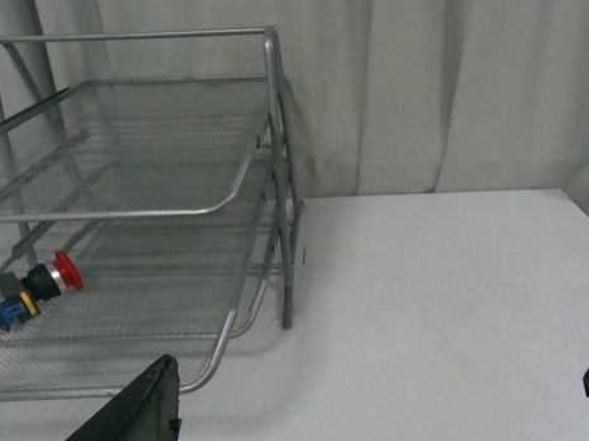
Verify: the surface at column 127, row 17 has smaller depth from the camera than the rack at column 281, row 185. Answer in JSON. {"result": false}
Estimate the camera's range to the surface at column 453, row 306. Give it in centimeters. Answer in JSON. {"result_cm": 52.4}
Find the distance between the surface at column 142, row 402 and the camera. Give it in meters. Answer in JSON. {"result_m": 0.084}
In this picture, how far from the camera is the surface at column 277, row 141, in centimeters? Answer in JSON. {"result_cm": 48.7}
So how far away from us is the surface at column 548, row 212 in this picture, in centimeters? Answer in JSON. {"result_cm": 69.4}
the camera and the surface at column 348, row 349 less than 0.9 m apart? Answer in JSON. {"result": true}
